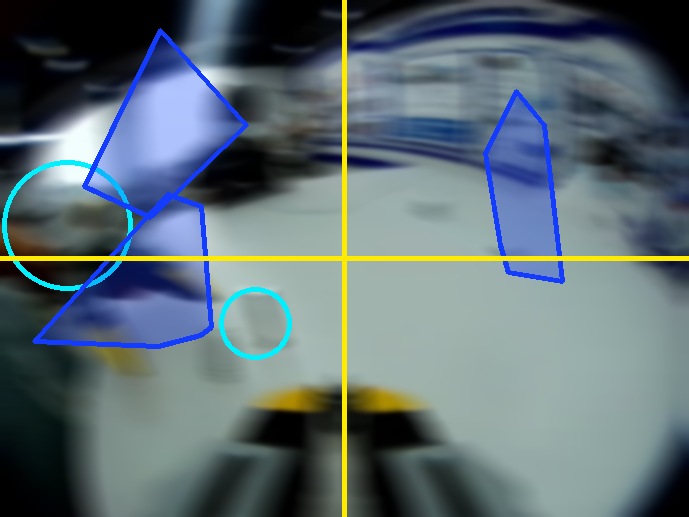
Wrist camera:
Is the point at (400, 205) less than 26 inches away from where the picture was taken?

Yes.

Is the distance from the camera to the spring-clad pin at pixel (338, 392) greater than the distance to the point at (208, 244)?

No.

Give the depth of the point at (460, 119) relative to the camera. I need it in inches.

~72.1 inches.

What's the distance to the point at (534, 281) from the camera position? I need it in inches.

~10.4 inches.

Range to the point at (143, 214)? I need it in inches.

~125.2 inches.

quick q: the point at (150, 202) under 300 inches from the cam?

Yes.

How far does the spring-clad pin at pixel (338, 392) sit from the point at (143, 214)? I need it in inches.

~189.0 inches.

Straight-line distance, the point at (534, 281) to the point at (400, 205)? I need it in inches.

~13.0 inches.

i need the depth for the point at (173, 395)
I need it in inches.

~5.4 inches.

